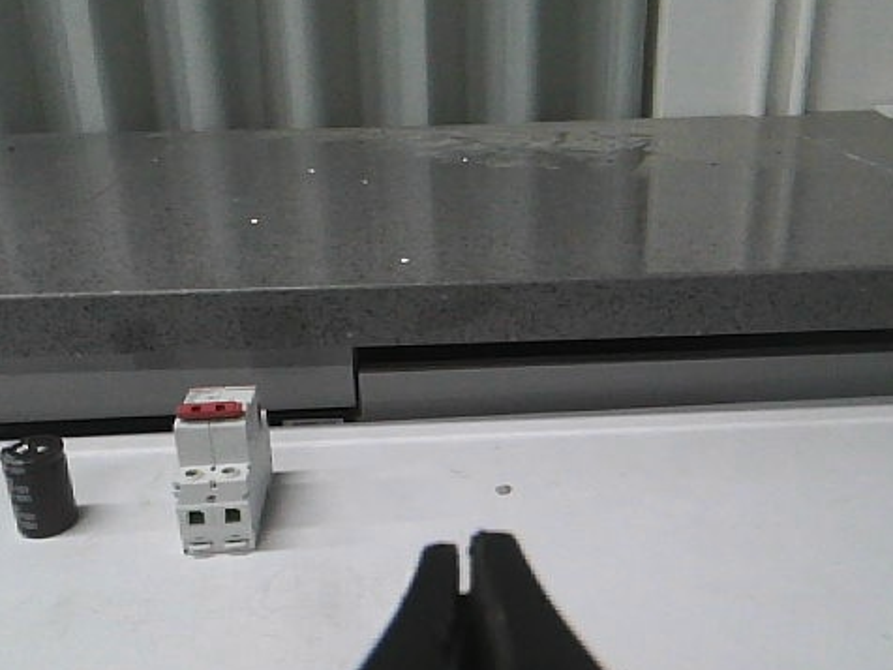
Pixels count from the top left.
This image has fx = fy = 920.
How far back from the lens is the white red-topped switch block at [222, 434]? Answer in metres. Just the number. 0.452
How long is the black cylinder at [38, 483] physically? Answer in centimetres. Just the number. 5.2
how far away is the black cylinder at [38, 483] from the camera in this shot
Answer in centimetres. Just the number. 46.6
